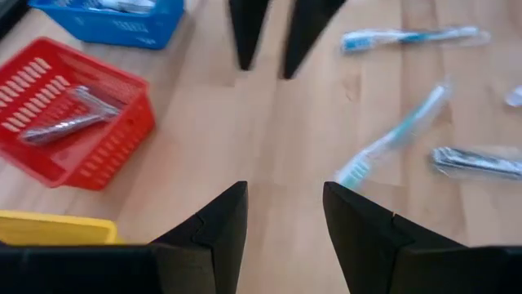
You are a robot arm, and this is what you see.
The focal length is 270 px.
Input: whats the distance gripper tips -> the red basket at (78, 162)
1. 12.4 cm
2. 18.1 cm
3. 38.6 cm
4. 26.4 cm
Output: 2. 18.1 cm
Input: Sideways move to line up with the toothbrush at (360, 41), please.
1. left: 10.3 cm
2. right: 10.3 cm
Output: 2. right: 10.3 cm
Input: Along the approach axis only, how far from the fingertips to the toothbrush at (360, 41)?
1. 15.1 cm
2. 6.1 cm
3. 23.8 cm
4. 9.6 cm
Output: 3. 23.8 cm
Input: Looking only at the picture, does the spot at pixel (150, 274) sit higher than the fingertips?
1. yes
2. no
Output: 2. no
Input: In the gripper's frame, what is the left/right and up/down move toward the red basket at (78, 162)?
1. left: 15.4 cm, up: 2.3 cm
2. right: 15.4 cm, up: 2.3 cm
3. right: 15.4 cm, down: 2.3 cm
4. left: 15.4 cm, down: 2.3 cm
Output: 4. left: 15.4 cm, down: 2.3 cm
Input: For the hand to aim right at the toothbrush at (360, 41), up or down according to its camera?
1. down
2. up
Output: 2. up
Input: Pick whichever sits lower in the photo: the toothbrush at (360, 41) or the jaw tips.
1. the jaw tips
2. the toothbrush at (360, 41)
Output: 1. the jaw tips
